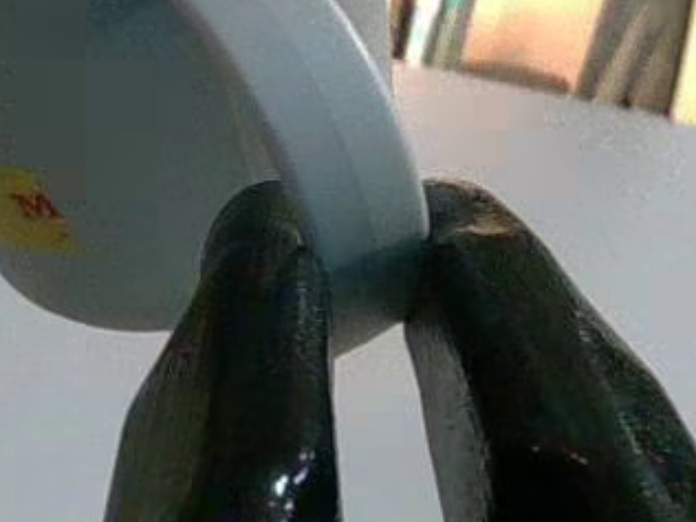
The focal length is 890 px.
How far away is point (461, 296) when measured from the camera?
3.00 inches

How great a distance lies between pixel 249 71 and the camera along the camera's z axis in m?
0.081

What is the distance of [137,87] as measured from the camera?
0.104 metres

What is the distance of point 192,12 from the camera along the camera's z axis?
84 mm

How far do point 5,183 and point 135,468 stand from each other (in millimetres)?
71

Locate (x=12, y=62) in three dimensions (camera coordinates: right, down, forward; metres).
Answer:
(-0.040, -0.024, 0.102)

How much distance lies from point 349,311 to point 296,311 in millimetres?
13

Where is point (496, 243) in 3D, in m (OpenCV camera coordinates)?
(0.013, -0.002, 0.081)

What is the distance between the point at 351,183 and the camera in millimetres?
82

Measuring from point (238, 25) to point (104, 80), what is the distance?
0.090ft

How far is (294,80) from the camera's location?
0.265 feet

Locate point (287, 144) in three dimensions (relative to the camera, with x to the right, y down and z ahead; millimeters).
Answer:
(-6, -11, 81)

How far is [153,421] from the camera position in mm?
68

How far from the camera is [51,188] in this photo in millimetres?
122

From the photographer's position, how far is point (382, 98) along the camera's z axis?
82 mm
